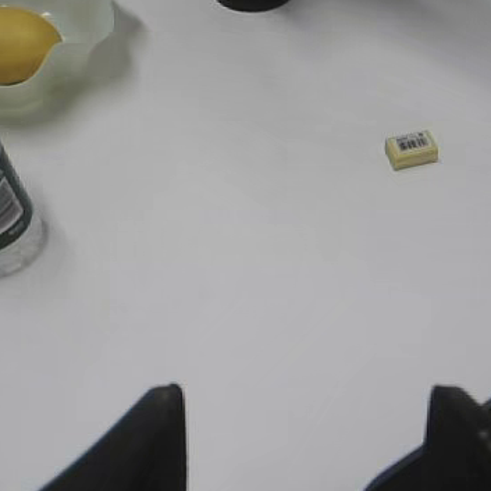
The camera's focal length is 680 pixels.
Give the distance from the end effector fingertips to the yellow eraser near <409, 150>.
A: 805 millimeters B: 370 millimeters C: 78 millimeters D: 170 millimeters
B: 370 millimeters
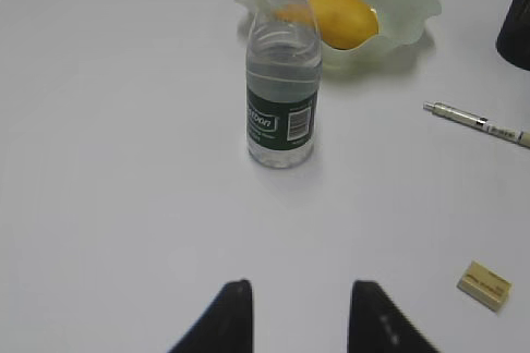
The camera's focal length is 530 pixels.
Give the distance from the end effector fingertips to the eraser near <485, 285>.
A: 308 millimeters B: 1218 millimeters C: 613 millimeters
A: 308 millimeters
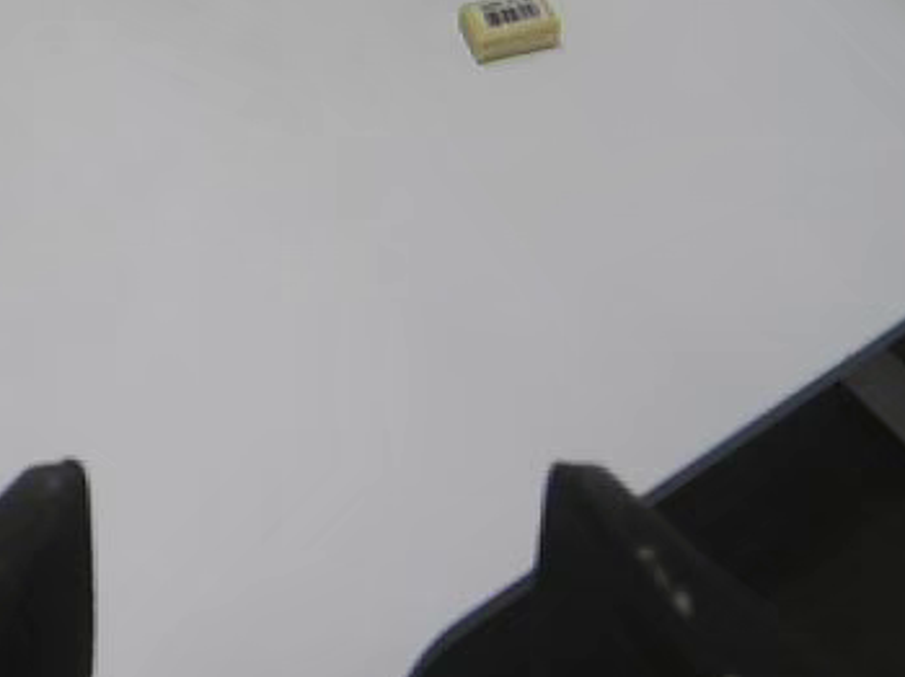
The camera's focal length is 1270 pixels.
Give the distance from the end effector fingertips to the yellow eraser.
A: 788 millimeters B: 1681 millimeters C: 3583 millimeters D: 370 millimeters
D: 370 millimeters
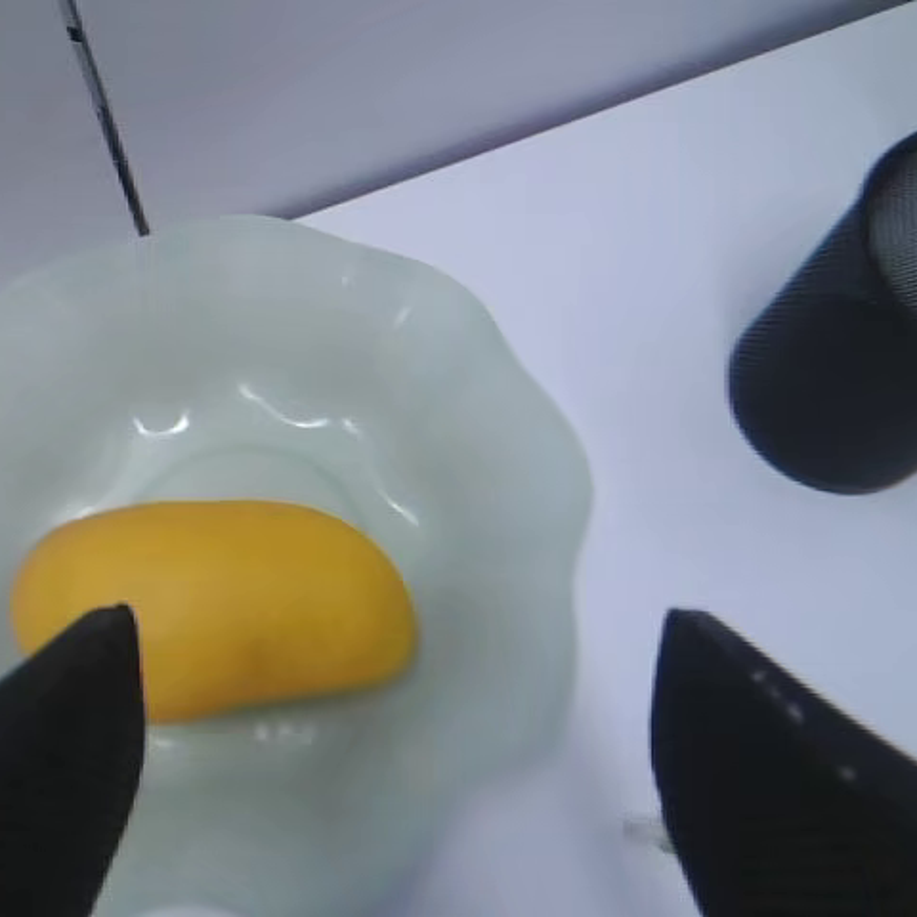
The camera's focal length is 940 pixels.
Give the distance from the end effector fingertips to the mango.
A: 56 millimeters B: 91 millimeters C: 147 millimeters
C: 147 millimeters
